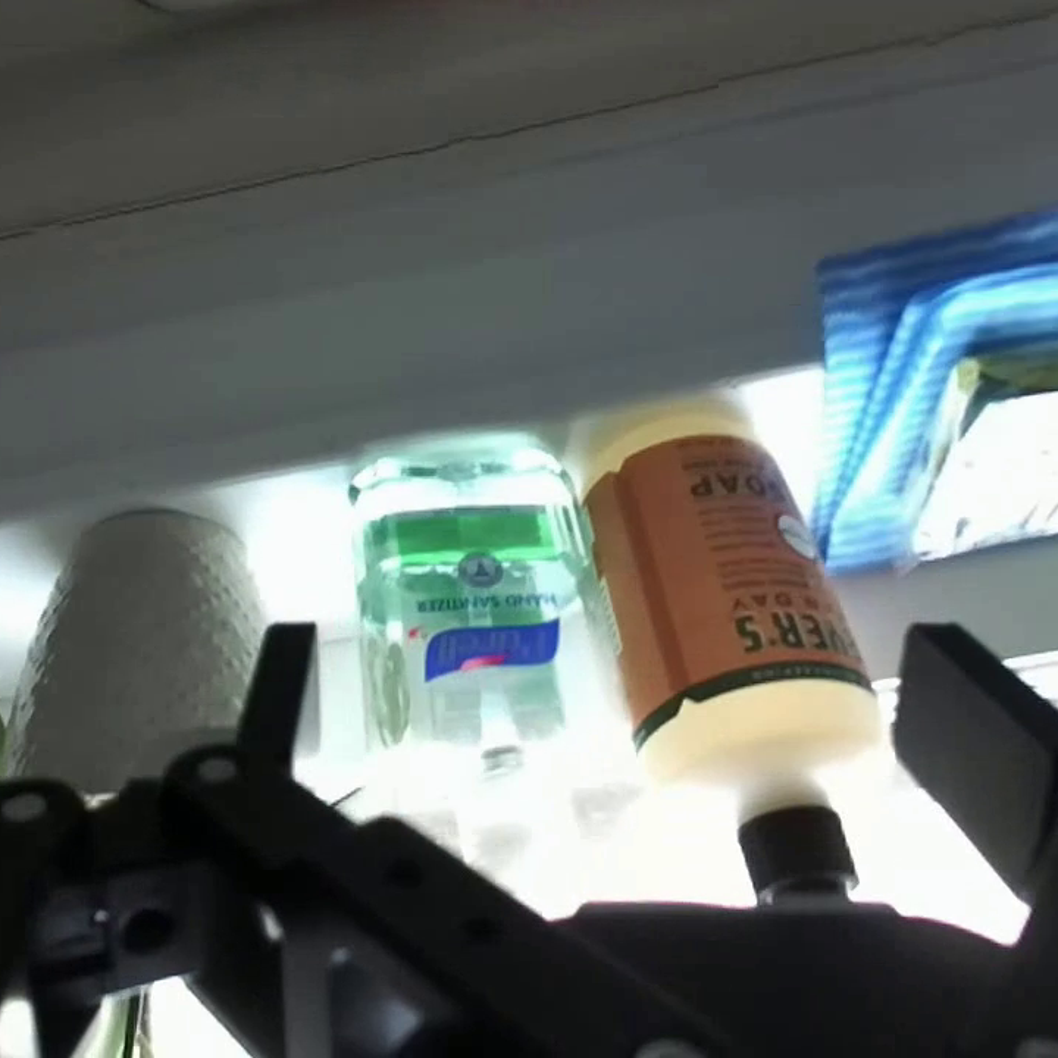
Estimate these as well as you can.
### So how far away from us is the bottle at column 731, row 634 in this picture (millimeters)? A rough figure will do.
The bottle at column 731, row 634 lies at roughly 277 millimeters from the camera.

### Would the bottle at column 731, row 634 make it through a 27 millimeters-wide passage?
no

